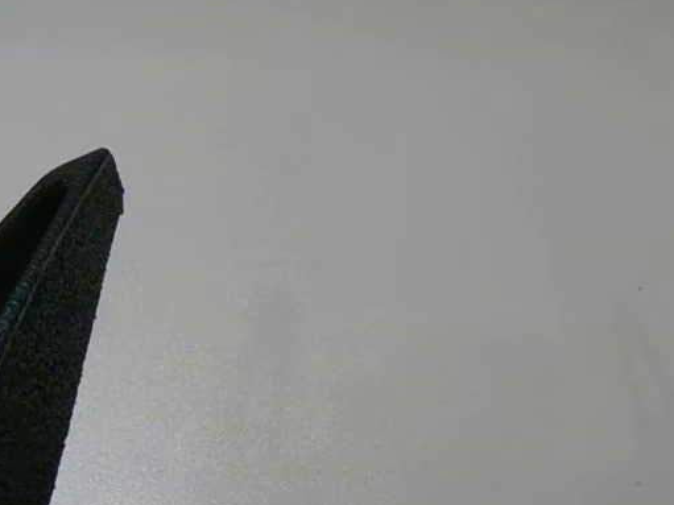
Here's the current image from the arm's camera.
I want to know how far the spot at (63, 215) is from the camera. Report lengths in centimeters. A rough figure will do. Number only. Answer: 11
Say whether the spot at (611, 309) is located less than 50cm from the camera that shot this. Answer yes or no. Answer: Yes
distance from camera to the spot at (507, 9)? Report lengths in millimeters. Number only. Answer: 391
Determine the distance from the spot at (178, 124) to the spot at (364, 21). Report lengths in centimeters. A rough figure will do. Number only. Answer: 10
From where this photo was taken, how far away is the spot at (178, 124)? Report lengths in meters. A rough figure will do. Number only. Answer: 0.34
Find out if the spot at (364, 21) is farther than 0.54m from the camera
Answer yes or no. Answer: No
